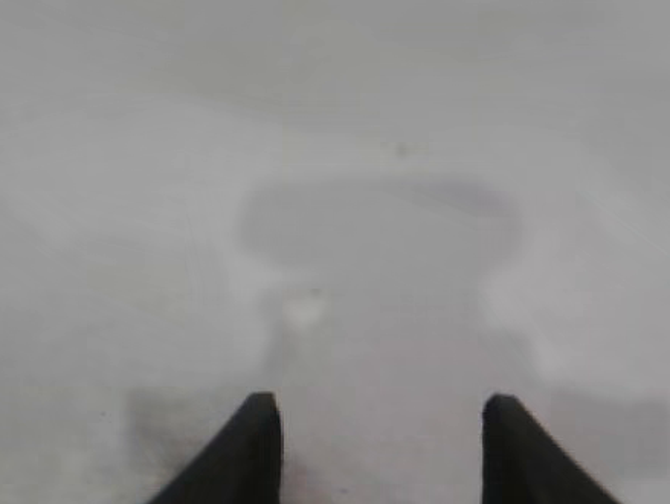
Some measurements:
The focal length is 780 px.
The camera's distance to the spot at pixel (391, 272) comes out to 219 millimeters.
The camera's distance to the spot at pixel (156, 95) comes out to 225 millimeters.
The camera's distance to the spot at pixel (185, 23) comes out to 224 millimeters.
